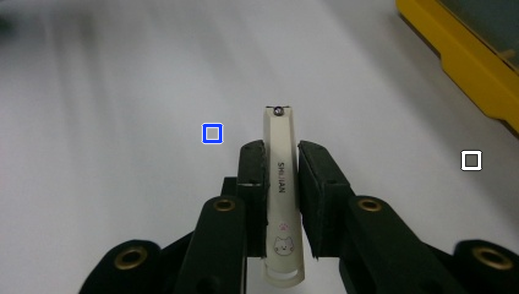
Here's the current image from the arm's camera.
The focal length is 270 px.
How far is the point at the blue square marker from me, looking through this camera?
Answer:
Looks like 7.3 in.
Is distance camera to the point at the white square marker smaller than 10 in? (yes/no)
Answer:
Yes.
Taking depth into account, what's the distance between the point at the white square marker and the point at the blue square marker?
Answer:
6.8 in
